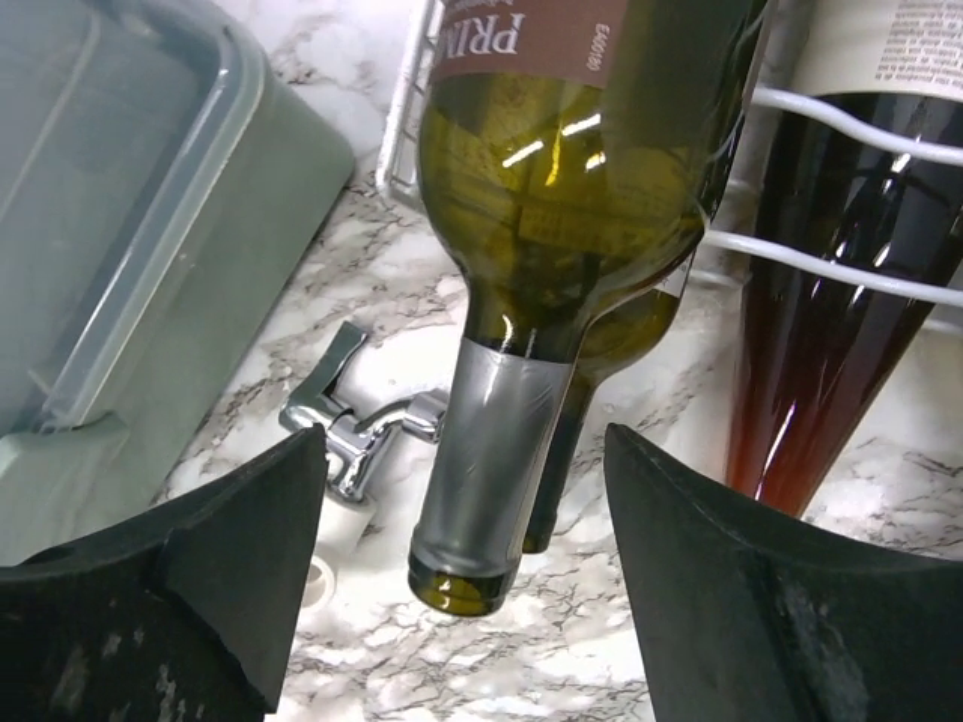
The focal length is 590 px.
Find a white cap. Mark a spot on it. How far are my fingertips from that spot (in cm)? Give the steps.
Where the fingertips would meet: at (462, 442), depth ≈ 14.9 cm
White cap: at (346, 519), depth ≈ 29.1 cm
Forward = object depth − fingertip depth = 29.1 − 14.9 = 14.2 cm
Right of the fingertips ≈ -6.3 cm
Down from the fingertips ≈ 5.7 cm
Straight-line distance = √(forward² + right² + down²) = √(14.2² + (-6.3)² + 5.7²) = 16.5 cm
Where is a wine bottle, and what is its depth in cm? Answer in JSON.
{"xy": [637, 324], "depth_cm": 22.0}
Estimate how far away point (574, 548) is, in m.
0.30
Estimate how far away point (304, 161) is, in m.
0.27
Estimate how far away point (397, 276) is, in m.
0.31
